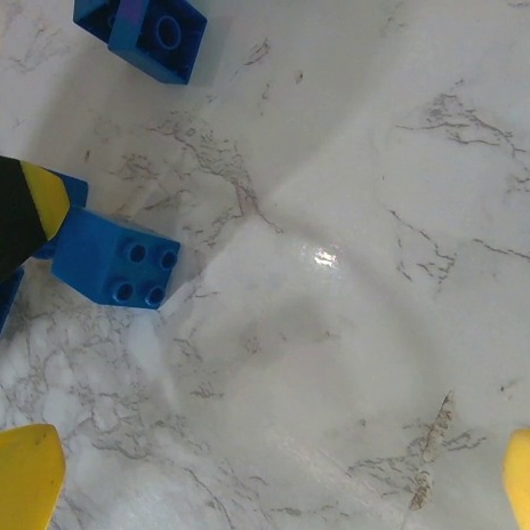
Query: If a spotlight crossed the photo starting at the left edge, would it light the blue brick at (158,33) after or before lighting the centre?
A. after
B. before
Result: B
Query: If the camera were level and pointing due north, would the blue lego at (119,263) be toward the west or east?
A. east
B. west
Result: B
